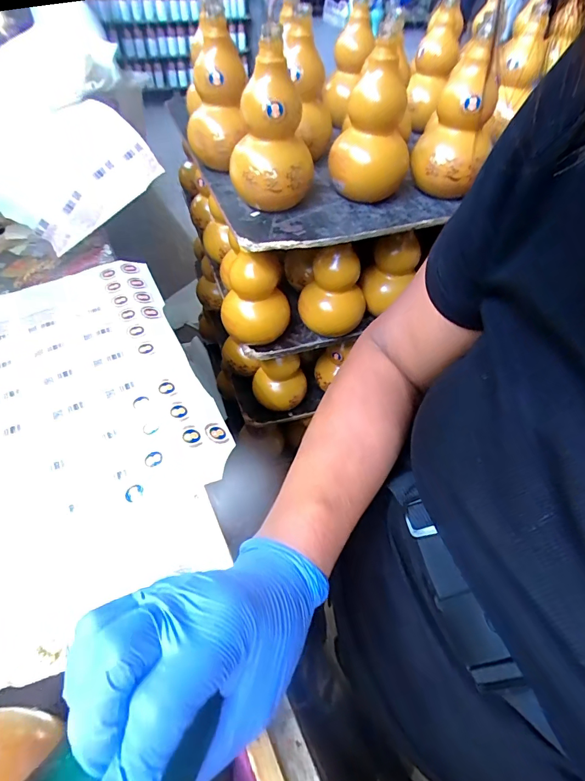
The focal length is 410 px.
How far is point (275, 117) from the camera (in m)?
0.446
